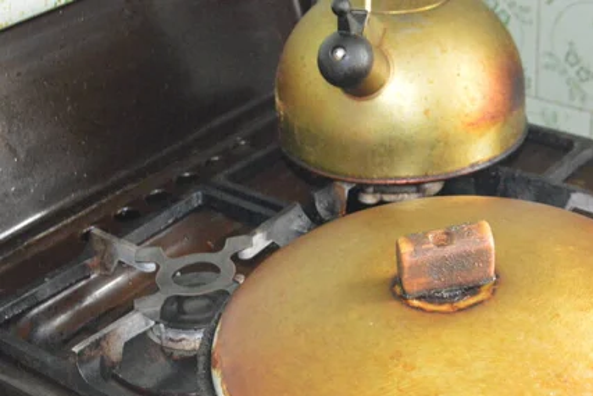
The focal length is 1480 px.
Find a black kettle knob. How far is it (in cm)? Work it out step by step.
Location: (345, 60)
Edges: (318, 64), (372, 56)
Size in pixels = sqrt((372 - 318)**2 + (64 - 56)**2) = 55 px
Actual size ~ 3.6 cm
Depth = focal length * actual size / size in pixels = 1480 * 3.6 / 55 = 96.9 cm
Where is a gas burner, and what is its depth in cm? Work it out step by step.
Location: (172, 302)
Edges: (84, 374), (297, 204)
Size in pixels = sqrt((297 - 84)**2 + (374 - 204)**2) = 273 px
Actual size ~ 18.7 cm
Depth = focal length * actual size / size in pixels = 1480 * 18.7 / 273 = 101.4 cm
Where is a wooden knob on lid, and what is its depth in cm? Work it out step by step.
Location: (446, 267)
Edges: (395, 284), (493, 252)
Size in pixels = sqrt((493 - 395)**2 + (284 - 252)**2) = 103 px
Actual size ~ 5.7 cm
Depth = focal length * actual size / size in pixels = 1480 * 5.7 / 103 = 81.9 cm
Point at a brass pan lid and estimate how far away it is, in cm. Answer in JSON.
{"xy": [450, 363], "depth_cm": 78.7}
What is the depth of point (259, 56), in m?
1.321
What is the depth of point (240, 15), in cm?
129.5
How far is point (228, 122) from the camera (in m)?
1.291
